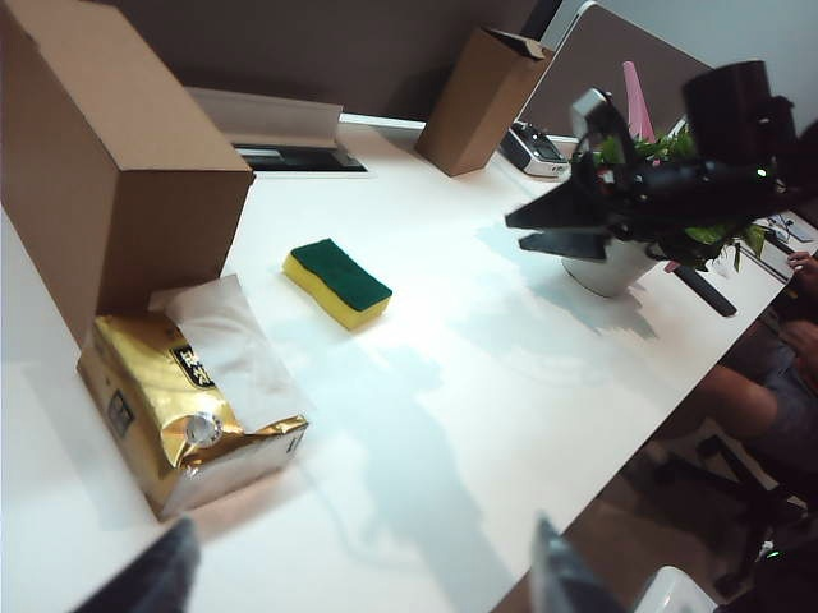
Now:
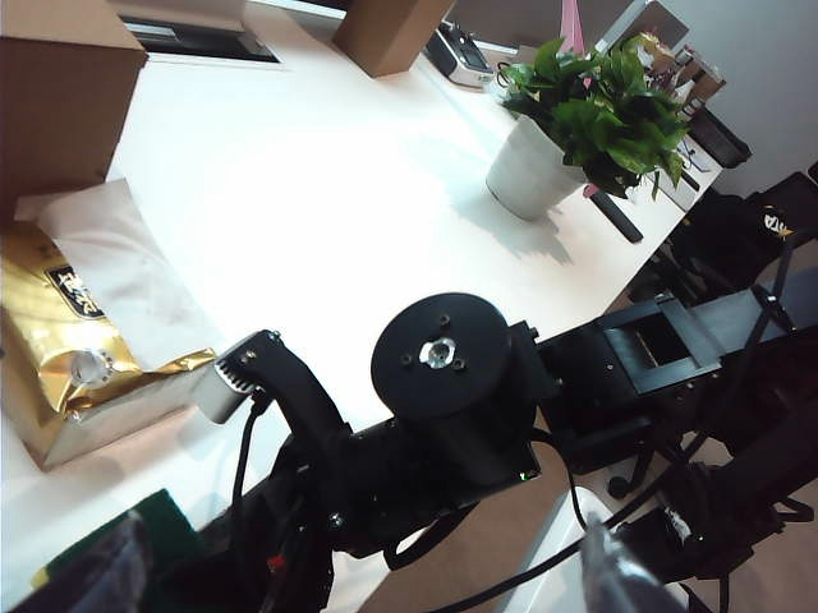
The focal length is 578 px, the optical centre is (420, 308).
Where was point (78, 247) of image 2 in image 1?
[197, 330]
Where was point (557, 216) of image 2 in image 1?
[640, 292]
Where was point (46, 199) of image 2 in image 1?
[173, 293]
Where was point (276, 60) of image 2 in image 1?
[365, 170]
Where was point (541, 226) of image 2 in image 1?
[622, 302]
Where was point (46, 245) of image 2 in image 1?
[171, 329]
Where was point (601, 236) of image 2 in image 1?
[689, 311]
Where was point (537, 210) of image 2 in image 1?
[617, 287]
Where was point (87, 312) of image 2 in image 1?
[202, 383]
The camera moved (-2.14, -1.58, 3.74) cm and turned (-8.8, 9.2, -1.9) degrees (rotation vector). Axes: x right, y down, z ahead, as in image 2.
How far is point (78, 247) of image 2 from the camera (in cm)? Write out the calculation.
Same point in image 1: (197, 330)
Lens distortion: small
With the camera's turn undone = (197, 330) rotated by (8.8, -9.2, 1.9) degrees = (81, 229)
Disparity in y = 229 - 247 = -18 px
Pixels from centre = 229 - 308 = -79 px
Depth = (focal length * move down - pixels from centre * move ahead) / disparity = (578 * (-1.58) - (-79) * 3.74) / (-18) = (-913.24 - (-295.46)) / (-18) = -617.78 / (-18) = 34.3 cm
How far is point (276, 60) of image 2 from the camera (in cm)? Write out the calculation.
Same point in image 1: (365, 170)
Lens distortion: small
With the camera's turn undone = (365, 170) rotated by (8.8, -9.2, 1.9) degrees = (270, 62)
Disparity in x = 270 - 276 = -6 px, too small to triangulate
Depth by eye ~ 81.5 cm
